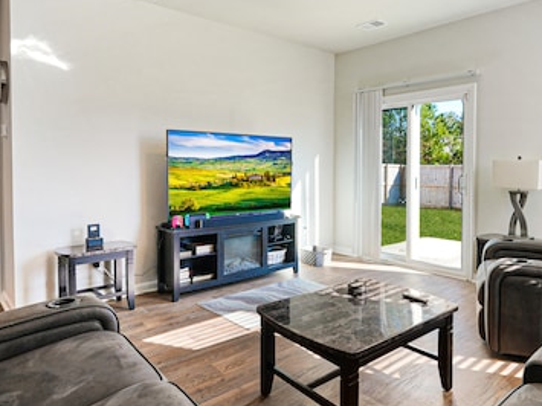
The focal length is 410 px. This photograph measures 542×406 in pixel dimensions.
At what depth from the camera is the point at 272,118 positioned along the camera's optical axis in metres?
4.81

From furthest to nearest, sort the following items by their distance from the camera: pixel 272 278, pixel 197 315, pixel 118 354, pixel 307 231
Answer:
pixel 307 231 → pixel 272 278 → pixel 197 315 → pixel 118 354

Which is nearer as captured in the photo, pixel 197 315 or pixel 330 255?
pixel 197 315

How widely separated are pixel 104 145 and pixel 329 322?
2768 millimetres

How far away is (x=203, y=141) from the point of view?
398 centimetres

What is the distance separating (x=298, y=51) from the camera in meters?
4.97

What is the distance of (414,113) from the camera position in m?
4.50

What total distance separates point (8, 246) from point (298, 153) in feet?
9.87

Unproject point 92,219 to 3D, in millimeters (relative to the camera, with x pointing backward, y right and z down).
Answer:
(-3829, -1524, 120)

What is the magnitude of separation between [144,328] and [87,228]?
1.11 metres

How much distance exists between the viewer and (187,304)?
3.69 metres

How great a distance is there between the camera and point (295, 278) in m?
4.36

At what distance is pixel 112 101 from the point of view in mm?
3820

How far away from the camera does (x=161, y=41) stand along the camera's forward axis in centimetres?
400

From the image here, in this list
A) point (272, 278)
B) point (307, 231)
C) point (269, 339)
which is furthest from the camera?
point (307, 231)

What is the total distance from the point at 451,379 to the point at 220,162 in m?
2.80

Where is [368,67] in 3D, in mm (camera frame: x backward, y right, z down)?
(-4904, 1257, -1723)

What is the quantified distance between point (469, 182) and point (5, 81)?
423 cm

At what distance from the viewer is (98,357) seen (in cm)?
162

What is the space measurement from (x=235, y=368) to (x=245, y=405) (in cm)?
38

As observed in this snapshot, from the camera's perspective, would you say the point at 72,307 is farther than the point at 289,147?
No

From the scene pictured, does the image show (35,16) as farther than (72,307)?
Yes

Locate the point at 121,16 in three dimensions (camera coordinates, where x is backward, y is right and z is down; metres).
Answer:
(-3.77, -1.32, -1.71)
